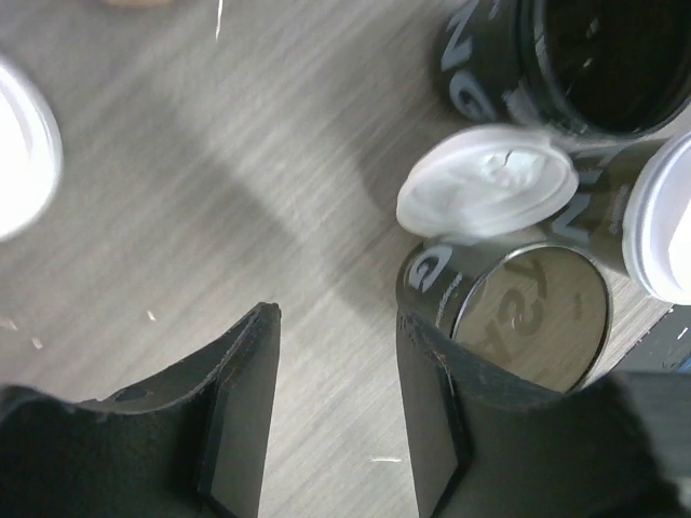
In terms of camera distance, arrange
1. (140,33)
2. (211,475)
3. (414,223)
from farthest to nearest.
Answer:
(414,223) > (140,33) > (211,475)

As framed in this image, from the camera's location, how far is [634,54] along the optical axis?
7.33 inches

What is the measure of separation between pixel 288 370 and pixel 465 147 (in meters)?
0.16

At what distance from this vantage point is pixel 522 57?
0.491 ft

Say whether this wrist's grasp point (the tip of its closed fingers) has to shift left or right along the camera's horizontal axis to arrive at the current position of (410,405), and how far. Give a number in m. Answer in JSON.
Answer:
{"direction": "right", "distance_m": 0.021}

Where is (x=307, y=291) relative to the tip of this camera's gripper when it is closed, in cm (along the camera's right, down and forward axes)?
(-2.0, 0.0, 10.2)

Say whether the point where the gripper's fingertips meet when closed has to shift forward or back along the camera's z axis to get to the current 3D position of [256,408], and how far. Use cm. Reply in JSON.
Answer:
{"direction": "back", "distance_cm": 4.2}

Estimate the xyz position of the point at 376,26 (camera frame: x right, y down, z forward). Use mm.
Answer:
(16, -127, 227)

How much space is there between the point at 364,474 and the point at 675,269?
227mm

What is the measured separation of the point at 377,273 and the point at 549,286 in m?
0.10

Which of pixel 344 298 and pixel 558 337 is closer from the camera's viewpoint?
pixel 558 337

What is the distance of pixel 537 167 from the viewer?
20.9 cm

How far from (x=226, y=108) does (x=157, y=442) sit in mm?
196

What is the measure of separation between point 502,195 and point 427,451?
7.17 inches

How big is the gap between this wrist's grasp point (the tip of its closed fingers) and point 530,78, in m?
0.11

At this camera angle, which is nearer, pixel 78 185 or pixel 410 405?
pixel 410 405

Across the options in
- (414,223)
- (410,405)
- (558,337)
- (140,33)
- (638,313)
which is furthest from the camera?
(638,313)

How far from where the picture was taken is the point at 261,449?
116mm

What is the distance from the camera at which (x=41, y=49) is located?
0.19 meters

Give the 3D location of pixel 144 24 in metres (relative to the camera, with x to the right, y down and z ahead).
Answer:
(-0.095, -0.111, 0.196)

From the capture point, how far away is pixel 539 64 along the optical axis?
145 mm

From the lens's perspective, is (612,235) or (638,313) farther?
(638,313)

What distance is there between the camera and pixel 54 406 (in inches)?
1.49

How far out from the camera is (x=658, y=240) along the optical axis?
0.624 feet

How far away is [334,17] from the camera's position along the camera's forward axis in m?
0.22

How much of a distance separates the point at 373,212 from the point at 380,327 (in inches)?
2.94

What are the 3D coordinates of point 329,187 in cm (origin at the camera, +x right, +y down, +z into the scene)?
(-0.9, -4.2, 24.1)
